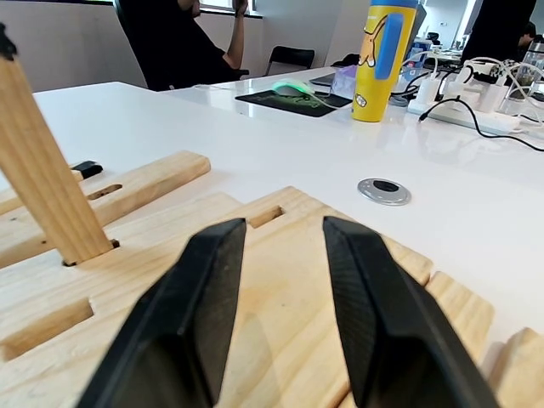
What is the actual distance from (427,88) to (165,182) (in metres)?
0.64

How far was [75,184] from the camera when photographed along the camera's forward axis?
0.446ft

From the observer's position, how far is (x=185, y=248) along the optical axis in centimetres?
7.4

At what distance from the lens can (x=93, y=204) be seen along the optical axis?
0.21m

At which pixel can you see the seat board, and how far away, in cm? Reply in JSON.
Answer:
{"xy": [280, 323], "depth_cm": 12.9}

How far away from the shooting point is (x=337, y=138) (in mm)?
444

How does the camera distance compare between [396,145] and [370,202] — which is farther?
[396,145]

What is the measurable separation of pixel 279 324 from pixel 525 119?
83.9 centimetres

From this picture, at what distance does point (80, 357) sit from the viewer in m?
0.11

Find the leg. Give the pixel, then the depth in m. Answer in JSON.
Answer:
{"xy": [39, 179], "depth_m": 0.123}

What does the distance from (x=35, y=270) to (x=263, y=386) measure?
14.7cm

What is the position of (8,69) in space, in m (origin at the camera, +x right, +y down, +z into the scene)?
(-0.107, -0.059, 0.100)

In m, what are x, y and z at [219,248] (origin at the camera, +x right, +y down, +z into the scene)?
(-0.016, 0.009, 0.074)

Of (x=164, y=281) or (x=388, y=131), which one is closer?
(x=164, y=281)

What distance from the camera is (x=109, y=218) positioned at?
21.6 centimetres

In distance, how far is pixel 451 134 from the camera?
1.644 feet

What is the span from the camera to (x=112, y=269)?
151 mm

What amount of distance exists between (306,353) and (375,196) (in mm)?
206

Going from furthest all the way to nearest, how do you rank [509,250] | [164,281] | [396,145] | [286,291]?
[396,145] → [509,250] → [286,291] → [164,281]
